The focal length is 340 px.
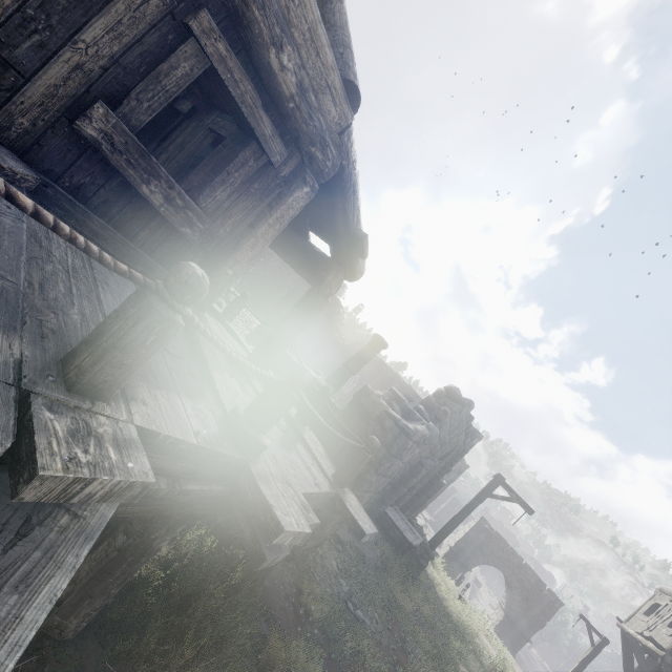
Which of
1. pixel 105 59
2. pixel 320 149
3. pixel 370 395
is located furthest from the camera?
pixel 370 395

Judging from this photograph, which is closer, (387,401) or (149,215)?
(149,215)

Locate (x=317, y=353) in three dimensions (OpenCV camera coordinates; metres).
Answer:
(-1.68, 1.58, 30.66)

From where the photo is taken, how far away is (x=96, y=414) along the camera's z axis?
1.51 m

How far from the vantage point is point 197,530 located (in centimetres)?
425

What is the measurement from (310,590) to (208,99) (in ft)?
26.2

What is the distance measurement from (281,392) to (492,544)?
33.0 metres

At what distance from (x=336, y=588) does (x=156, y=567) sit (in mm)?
4578

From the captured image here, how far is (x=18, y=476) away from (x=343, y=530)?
29.3 ft

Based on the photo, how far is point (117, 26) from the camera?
8.16ft

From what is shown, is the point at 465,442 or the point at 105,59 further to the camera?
the point at 465,442

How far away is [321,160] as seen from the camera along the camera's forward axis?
13.2 ft

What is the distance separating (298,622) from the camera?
195 inches

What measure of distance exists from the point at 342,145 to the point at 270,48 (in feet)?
4.48

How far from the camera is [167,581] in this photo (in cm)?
358

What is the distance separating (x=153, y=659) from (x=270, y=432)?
215cm

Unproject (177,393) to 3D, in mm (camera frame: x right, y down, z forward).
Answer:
(-1113, 403, 2367)

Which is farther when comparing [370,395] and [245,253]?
[370,395]

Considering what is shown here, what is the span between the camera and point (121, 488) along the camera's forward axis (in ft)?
4.44

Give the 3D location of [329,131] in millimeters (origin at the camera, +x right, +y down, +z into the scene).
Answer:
(-81, -2421, 3982)

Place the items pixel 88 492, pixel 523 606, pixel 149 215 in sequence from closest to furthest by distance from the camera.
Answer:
pixel 88 492, pixel 149 215, pixel 523 606

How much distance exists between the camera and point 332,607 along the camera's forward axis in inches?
233

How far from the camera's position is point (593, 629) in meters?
18.0
